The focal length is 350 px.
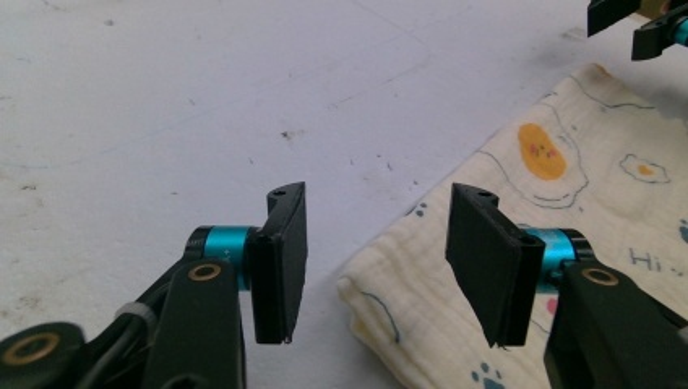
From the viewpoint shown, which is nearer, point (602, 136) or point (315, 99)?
point (315, 99)

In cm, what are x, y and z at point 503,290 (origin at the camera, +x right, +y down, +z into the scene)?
(3.4, 2.1, 7.5)

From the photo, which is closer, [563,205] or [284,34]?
[563,205]

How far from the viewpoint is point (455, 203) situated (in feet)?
0.34

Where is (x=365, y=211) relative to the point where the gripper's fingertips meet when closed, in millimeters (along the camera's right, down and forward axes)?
(1, 1, 56)

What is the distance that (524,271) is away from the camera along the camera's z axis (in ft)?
0.23

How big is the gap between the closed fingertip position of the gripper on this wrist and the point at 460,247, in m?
0.03

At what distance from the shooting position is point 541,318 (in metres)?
0.15

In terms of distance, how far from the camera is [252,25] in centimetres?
26.5

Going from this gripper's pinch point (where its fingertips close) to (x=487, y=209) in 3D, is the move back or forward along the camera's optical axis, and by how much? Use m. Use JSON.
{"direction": "back", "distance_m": 0.027}

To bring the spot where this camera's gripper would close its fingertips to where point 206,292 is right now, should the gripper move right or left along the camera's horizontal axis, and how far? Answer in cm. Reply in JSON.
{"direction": "left", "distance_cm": 3.3}

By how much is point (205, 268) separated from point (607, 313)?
0.07 m

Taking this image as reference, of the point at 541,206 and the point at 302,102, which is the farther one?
the point at 302,102

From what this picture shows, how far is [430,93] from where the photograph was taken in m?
0.25

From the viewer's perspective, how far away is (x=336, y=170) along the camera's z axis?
184 mm

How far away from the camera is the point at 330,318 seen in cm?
13.4

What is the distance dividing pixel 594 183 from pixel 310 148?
17.3cm

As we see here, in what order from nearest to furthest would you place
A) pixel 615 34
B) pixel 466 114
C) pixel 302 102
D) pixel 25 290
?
pixel 25 290 → pixel 302 102 → pixel 466 114 → pixel 615 34

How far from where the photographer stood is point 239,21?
264mm

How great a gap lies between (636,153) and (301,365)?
26.2 centimetres

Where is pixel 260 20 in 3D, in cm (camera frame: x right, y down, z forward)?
(-6.5, -13.5, 27.2)

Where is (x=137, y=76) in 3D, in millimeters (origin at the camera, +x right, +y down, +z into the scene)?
(-121, -69, 204)

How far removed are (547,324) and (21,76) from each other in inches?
11.33

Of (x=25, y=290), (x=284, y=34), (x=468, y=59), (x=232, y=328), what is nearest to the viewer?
(x=232, y=328)

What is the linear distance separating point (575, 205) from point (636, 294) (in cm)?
15.8

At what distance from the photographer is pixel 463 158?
0.682ft

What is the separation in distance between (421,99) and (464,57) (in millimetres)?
84
